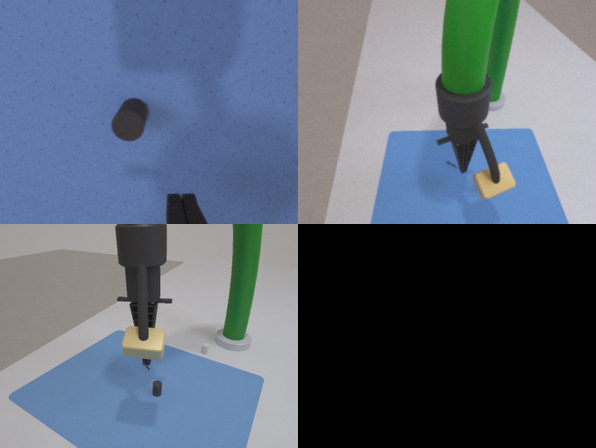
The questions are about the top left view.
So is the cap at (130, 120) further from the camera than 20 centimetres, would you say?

nope

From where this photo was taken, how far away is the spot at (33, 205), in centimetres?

15.5 centimetres

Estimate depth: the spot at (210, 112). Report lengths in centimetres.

12.4 centimetres

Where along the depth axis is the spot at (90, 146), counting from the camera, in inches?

5.4 inches

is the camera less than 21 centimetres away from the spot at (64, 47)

yep

